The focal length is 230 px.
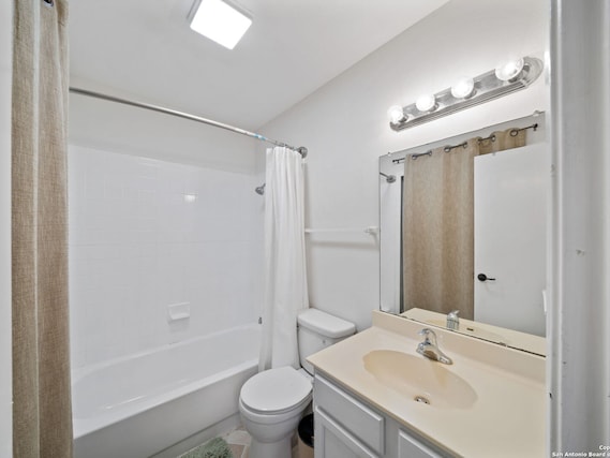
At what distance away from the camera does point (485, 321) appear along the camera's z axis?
0.96 meters

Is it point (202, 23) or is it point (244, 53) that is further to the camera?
point (244, 53)

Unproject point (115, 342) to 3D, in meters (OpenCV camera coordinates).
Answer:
(-1.41, 0.84, 1.66)

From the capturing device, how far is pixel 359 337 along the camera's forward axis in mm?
1129

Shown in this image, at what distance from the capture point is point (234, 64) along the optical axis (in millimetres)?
1431

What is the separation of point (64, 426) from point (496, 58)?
1981mm

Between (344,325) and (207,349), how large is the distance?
53.5 inches

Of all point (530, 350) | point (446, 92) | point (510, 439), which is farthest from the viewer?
point (446, 92)

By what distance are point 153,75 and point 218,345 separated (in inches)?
86.4

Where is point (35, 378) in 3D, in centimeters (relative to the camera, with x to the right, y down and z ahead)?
(-56, 31, 46)

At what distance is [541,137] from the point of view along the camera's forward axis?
2.75 ft

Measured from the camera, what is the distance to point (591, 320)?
0.97ft

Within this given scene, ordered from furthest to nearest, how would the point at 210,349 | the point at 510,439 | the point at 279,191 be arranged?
the point at 210,349 > the point at 279,191 > the point at 510,439

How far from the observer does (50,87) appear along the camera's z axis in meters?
0.68

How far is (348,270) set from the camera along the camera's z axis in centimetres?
149

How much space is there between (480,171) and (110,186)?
7.50 feet

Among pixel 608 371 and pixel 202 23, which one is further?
pixel 202 23

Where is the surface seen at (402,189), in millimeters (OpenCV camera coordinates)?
(516, -208, 1222)

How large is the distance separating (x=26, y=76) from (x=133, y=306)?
1.70 meters

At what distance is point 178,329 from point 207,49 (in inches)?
80.8

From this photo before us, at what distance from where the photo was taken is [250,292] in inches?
93.1

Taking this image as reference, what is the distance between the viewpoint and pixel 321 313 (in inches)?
62.7

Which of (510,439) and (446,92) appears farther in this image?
(446,92)
